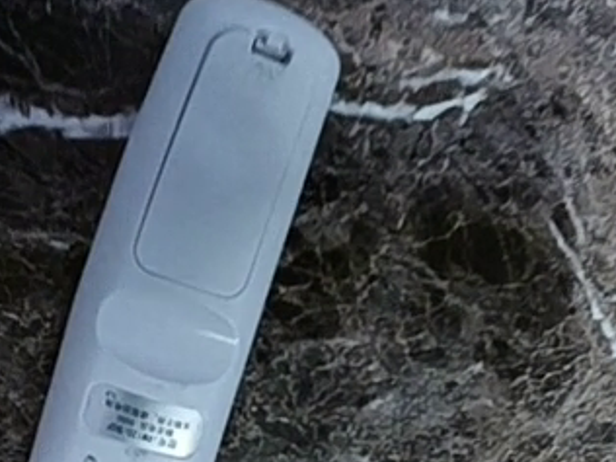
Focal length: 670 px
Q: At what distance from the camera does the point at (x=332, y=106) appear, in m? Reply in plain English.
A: From the viewpoint of this photo, the point at (x=332, y=106) is 0.186m away.
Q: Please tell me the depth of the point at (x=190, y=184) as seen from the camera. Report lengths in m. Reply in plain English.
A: The depth of the point at (x=190, y=184) is 0.152m.
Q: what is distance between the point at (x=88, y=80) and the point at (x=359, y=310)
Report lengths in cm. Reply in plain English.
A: The vector from the point at (x=88, y=80) to the point at (x=359, y=310) has a length of 9.7cm.
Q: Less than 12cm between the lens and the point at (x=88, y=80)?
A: No
